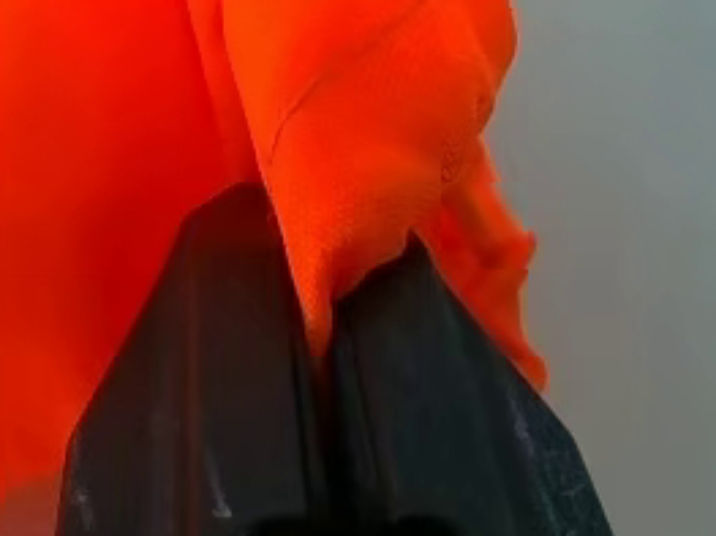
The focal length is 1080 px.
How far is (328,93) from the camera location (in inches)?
2.98

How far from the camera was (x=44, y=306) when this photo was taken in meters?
0.092

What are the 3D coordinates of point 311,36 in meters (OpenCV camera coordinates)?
(-0.003, -0.017, 0.076)

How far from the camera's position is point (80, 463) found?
65mm

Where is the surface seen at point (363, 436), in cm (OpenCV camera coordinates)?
(0.0, 1.0, 6.6)

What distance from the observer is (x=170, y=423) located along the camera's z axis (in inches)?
2.58

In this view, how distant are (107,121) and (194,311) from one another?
0.092ft

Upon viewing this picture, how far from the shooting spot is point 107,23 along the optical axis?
9.3 centimetres

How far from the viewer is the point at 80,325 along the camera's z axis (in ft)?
0.303

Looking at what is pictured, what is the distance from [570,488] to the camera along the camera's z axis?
6.9cm

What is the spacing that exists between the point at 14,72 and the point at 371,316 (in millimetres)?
41

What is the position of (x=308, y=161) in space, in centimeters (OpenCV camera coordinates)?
(-0.3, -0.7, 7.4)

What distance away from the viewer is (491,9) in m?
0.088

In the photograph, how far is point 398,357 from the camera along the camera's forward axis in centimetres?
6.9
